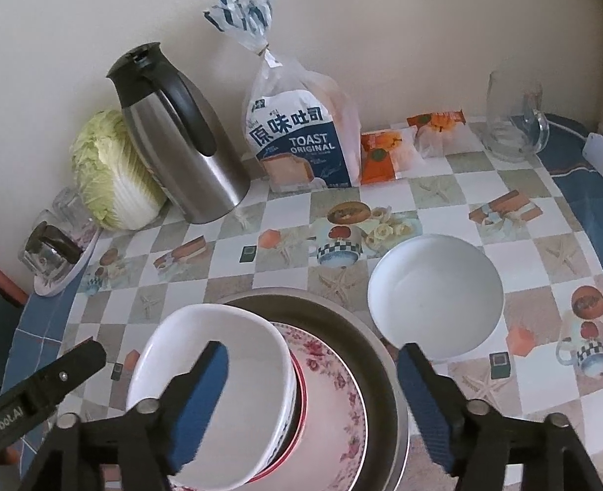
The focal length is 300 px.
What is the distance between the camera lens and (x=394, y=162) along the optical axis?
0.366 metres

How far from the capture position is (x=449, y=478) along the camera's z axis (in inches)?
6.63

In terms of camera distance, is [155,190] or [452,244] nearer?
[452,244]

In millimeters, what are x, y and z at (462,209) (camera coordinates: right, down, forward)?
(193, -45, 325)

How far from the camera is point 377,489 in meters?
0.142

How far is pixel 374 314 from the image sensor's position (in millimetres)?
227

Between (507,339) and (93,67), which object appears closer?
(507,339)

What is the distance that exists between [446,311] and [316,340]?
0.120 meters

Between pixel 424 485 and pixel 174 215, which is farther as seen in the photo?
pixel 174 215

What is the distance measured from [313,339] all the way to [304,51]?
0.399 metres

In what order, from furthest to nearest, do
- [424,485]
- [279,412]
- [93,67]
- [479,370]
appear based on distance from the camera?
1. [93,67]
2. [479,370]
3. [424,485]
4. [279,412]

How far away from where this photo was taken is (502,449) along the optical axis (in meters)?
0.047

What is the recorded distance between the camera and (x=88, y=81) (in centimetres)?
39.9

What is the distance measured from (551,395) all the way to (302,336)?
0.236 meters

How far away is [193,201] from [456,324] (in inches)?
14.66

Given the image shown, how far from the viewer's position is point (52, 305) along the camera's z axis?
18.20 inches

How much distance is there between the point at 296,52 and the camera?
38.9cm

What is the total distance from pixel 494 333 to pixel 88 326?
0.554 meters

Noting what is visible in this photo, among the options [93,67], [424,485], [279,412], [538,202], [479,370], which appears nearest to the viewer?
[279,412]

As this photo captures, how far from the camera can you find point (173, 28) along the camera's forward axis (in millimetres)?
350

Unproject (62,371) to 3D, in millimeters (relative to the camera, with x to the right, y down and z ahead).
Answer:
(-125, 62, 110)

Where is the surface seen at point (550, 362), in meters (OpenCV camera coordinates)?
(0.230, 0.104, 0.193)

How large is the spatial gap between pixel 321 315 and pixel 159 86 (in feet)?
0.937
